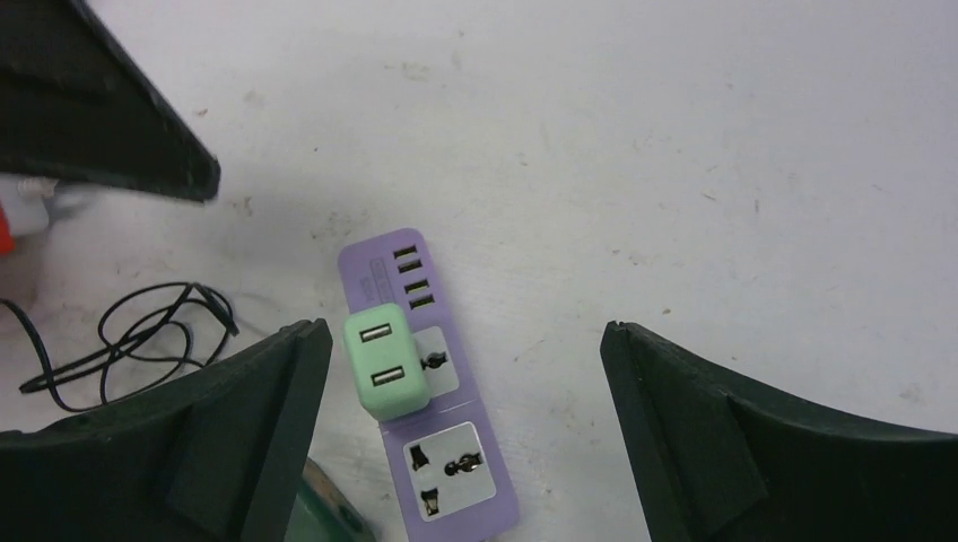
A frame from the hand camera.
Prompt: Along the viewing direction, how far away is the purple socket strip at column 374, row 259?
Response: 26 cm

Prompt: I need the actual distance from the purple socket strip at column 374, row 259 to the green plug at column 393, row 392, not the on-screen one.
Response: 10 cm

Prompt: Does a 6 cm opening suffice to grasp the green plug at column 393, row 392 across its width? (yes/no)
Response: yes

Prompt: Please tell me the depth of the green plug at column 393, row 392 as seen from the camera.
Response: 19 cm

